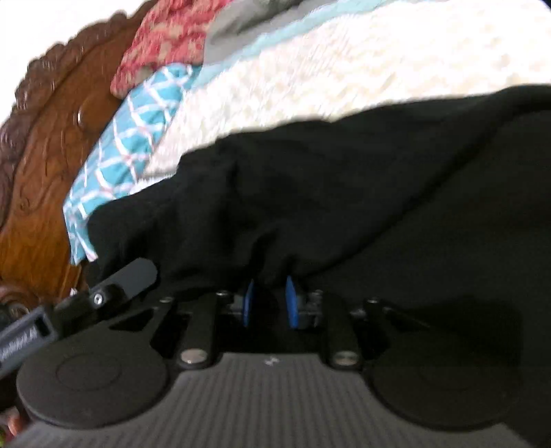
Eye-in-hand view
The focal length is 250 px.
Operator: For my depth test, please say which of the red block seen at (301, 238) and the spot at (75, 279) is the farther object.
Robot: red block not found
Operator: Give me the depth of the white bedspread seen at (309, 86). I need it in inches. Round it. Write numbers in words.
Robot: ten inches
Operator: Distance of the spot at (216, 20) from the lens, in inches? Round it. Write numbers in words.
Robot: twenty-three inches
